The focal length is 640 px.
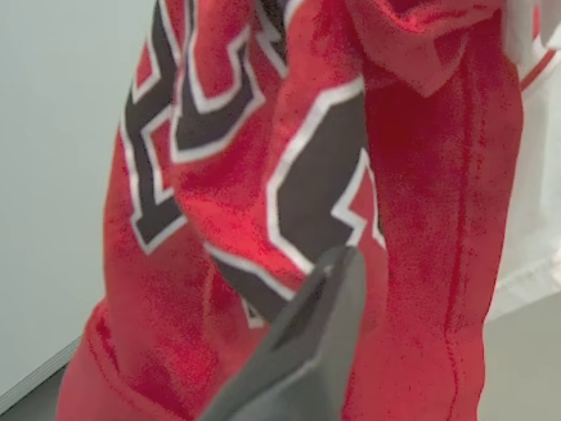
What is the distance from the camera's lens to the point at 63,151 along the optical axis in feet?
2.436

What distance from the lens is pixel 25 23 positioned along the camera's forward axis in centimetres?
69.2

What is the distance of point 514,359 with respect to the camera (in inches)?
28.31

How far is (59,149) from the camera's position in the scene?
738 millimetres

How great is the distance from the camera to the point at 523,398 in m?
0.672

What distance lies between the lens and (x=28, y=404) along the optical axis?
2.879 feet

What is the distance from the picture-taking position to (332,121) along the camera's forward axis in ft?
0.401

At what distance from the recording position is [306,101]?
0.122 m

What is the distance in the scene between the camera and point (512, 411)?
0.661m

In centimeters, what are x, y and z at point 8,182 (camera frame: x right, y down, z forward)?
(-25.1, -2.5, 70.4)
